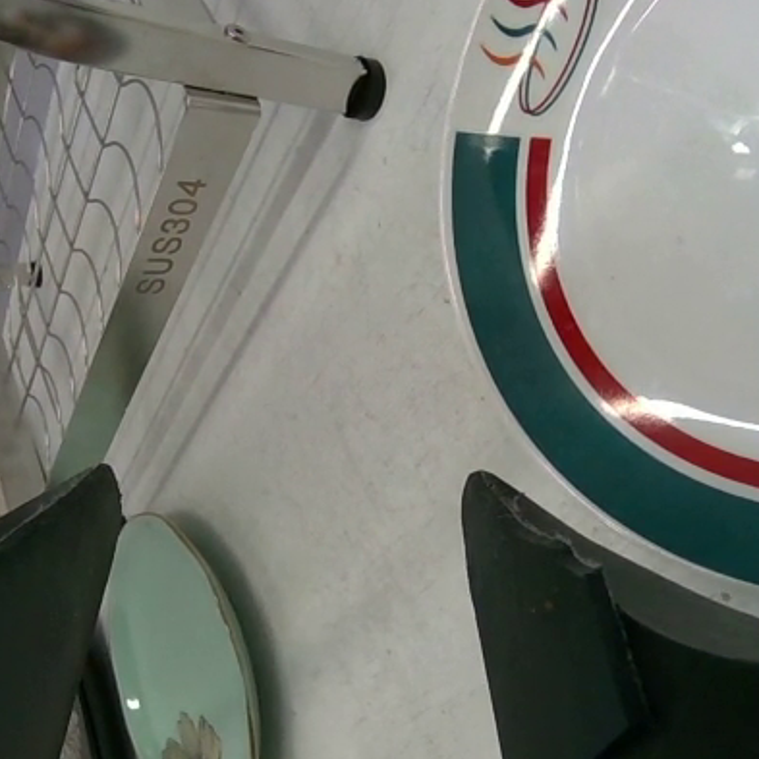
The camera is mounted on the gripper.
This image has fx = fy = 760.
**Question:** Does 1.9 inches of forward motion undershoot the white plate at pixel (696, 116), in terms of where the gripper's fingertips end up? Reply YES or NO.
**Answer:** YES

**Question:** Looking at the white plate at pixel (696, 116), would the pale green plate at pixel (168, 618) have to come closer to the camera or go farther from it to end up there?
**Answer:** closer

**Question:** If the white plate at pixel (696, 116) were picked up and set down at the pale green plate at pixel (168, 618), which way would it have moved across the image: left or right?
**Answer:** left

